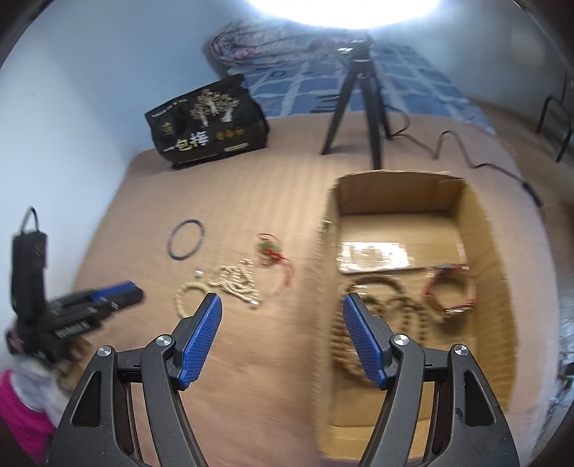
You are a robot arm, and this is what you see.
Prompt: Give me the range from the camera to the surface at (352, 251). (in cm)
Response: ~23.6 cm

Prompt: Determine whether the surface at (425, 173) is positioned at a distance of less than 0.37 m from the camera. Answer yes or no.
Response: Yes

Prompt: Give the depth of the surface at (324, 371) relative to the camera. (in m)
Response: ~0.146 m

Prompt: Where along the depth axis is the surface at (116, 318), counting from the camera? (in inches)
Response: ~11.2 in

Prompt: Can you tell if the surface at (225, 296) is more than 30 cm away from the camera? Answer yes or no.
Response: No

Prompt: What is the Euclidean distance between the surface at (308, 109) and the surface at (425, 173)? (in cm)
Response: ~37.8 cm

